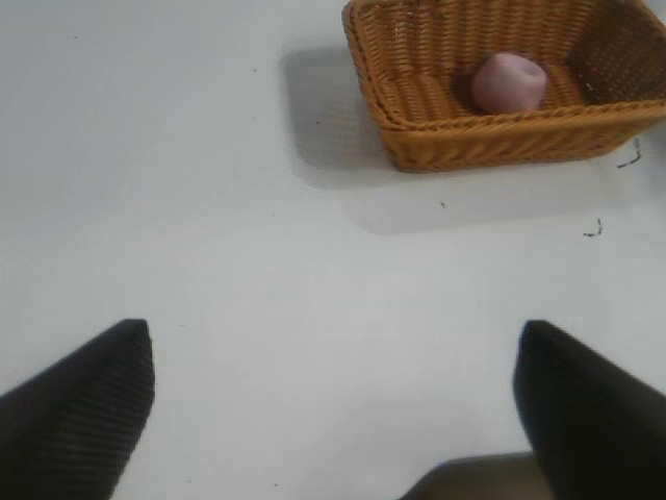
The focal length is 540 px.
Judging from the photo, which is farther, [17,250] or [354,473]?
[17,250]

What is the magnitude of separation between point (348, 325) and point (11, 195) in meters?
0.28

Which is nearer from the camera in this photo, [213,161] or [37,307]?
[37,307]

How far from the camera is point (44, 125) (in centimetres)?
46.0

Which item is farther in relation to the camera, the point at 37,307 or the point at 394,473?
the point at 37,307

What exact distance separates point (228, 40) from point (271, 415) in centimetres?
37.7

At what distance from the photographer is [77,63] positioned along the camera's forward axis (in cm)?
50.9

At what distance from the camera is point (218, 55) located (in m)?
0.52

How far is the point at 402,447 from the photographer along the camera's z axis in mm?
312

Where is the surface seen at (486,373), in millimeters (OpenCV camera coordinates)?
(93, 87, 341)

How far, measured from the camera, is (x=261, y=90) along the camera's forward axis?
0.50m

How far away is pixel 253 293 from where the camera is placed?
0.37 metres

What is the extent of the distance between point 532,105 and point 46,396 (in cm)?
43.0

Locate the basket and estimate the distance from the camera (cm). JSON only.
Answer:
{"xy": [500, 121], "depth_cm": 36.8}

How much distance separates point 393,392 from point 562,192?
22.0cm

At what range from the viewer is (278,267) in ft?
1.26

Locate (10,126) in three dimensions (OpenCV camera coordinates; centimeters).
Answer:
(-27.8, -9.3, 45.8)

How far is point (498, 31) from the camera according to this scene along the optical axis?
19.45 inches

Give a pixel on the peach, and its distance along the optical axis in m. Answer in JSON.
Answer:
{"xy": [508, 82], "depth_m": 0.447}
